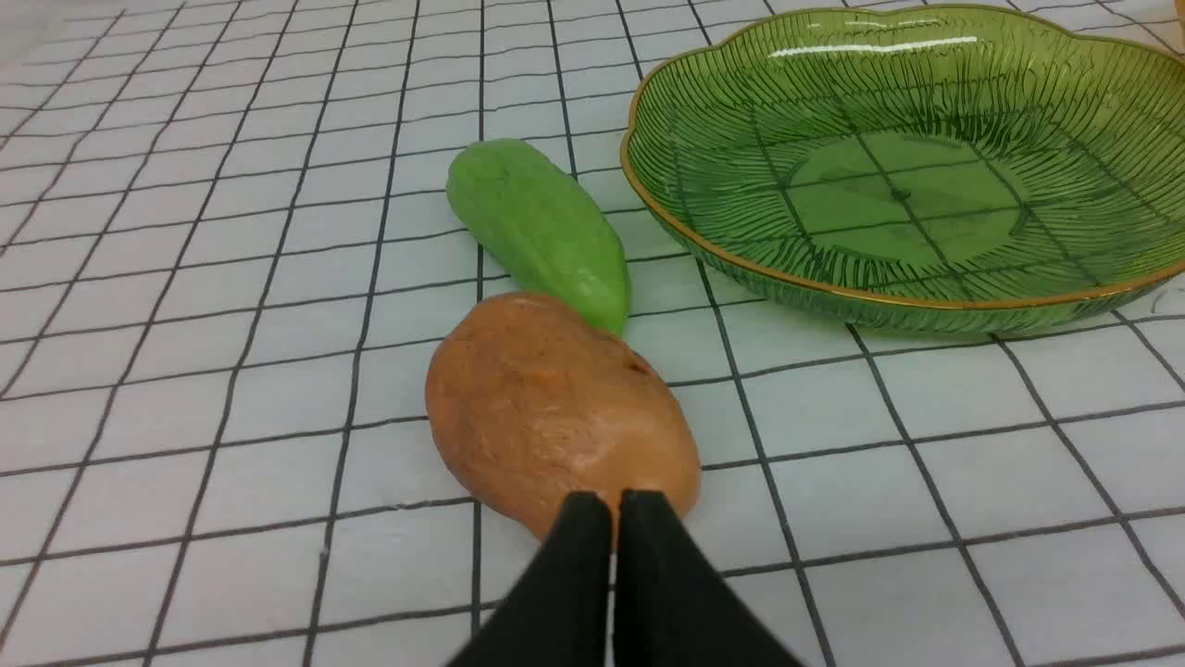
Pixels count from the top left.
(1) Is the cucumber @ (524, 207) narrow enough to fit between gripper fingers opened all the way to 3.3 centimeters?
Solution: no
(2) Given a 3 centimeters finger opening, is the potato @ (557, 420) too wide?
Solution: yes
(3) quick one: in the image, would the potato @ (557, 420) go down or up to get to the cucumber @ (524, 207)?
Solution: up
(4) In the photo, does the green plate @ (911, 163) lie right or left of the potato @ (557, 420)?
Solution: right
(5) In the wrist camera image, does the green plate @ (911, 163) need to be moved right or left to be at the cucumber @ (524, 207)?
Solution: left
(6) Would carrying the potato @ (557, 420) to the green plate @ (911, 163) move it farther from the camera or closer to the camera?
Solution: farther
